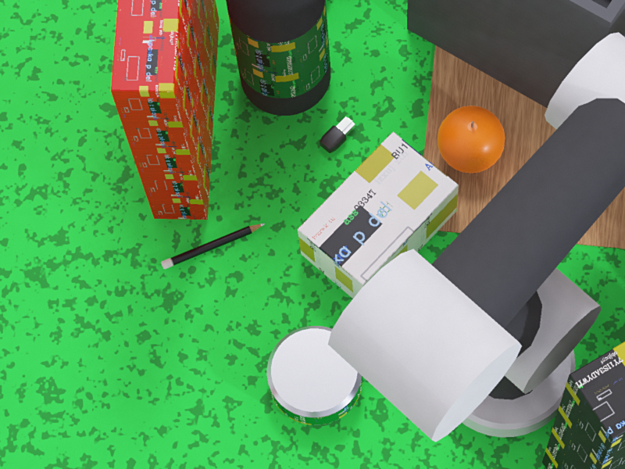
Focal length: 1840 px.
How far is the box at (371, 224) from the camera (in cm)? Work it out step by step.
Physical size ≈ 14.1 cm
Edges: (325, 273), (432, 163)
Apparent size = √((432 − 325)² + (273 − 163)²) = 153 px
Depth = focal length × physical size ÷ apparent size = 1840 × 14.1 ÷ 153 = 169.6 cm
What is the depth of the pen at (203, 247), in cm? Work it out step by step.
Physical size ≈ 10.3 cm
Edges: (162, 265), (264, 223)
Apparent size = √((264 − 162)² + (265 − 223)²) = 110 px
Depth = focal length × physical size ÷ apparent size = 1840 × 10.3 ÷ 110 = 172.3 cm
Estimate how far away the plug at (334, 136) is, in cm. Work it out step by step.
Physical size ≈ 3.8 cm
Edges: (324, 148), (351, 120)
Apparent size = √((351 − 324)² + (148 − 120)²) = 39 px
Depth = focal length × physical size ÷ apparent size = 1840 × 3.8 ÷ 39 = 179.3 cm
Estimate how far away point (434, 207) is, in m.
1.653
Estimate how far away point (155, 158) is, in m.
1.596
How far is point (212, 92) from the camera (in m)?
1.750
